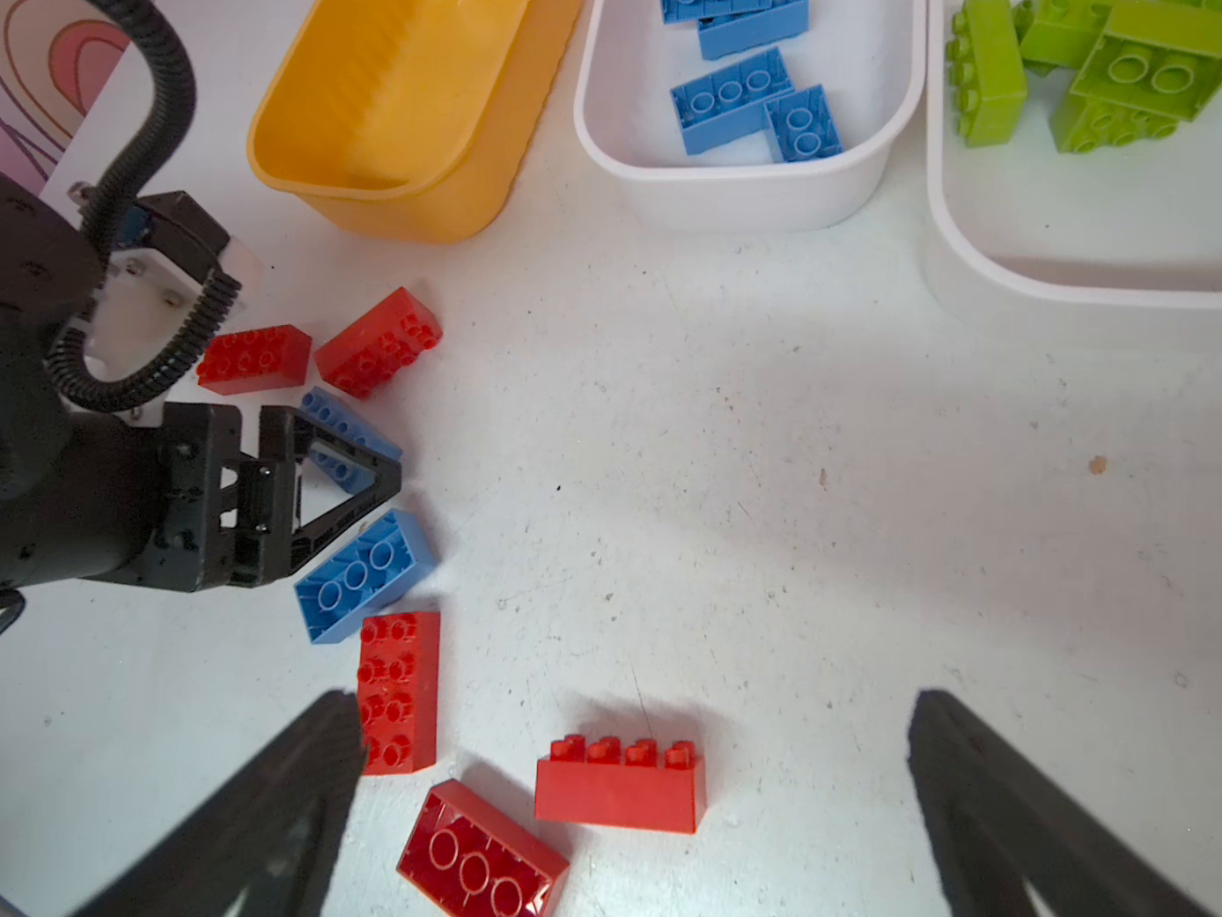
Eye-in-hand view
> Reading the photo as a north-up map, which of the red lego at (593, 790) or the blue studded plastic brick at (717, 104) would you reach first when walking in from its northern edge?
the blue studded plastic brick
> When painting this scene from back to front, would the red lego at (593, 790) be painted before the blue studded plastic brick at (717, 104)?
no
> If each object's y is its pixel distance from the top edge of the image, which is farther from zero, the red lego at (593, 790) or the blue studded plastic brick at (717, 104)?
the red lego
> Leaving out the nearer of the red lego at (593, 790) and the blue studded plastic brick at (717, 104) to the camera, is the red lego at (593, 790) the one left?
no
